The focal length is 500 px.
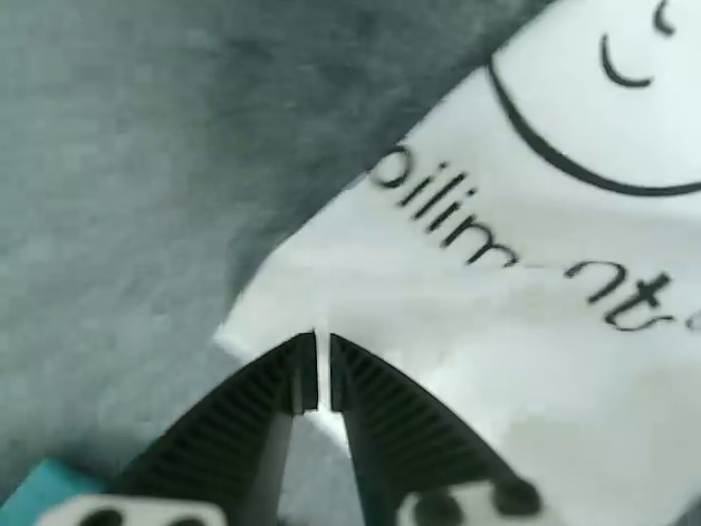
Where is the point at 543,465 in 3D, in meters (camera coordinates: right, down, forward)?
(0.062, 0.065, 0.164)

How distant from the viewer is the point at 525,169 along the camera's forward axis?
0.468ft

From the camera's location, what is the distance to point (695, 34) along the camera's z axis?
0.13m

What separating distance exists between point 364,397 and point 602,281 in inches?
3.37

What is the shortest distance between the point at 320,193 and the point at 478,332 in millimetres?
64

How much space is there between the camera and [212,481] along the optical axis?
3.22 inches

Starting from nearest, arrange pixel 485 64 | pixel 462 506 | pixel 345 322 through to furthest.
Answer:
pixel 462 506
pixel 485 64
pixel 345 322

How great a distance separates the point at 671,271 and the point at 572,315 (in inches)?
1.16

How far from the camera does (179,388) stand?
0.561 ft

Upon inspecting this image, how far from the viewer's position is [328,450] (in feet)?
0.56

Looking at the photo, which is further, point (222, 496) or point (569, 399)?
point (569, 399)

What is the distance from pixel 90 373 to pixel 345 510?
0.10 m

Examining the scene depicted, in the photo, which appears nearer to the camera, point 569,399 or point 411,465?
point 411,465

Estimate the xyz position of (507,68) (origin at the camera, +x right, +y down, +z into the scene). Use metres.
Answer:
(0.042, -0.052, 0.136)

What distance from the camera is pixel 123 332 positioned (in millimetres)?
167

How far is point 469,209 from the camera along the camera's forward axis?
147 mm

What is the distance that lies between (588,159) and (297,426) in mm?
123

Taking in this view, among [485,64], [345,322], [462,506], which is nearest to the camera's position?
[462,506]

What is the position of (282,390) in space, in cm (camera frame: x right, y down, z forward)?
(-1.4, 2.7, 10.7)

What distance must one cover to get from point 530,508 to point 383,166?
0.321 ft

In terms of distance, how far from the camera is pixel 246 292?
0.524ft

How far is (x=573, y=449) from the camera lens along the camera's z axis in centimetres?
16.5

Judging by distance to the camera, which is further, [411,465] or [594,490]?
[594,490]
